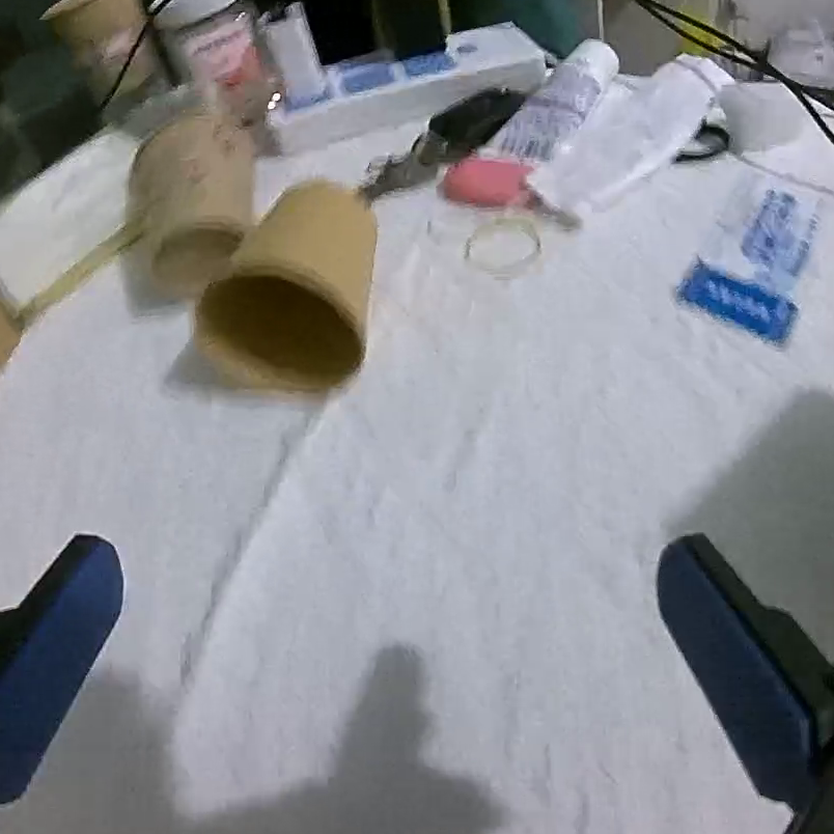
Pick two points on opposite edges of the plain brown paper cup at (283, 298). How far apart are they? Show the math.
Actual size ≈ 8.9 cm
Opposite edges: (274, 388), (295, 186)
Apparent size = sqrt((295 - 274)^2 + (388 - 186)^2) = 203 px
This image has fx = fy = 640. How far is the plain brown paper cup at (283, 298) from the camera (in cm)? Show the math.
Depth = focal length * actual size / apparent size = 640 * 8.9 / 203 = 28.1 cm
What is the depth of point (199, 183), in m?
0.301
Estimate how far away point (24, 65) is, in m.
0.862
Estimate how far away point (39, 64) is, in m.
0.899
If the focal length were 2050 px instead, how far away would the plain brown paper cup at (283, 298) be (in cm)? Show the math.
Depth = focal length * actual size / apparent size = 2050 * 8.9 / 203 = 89.9 cm
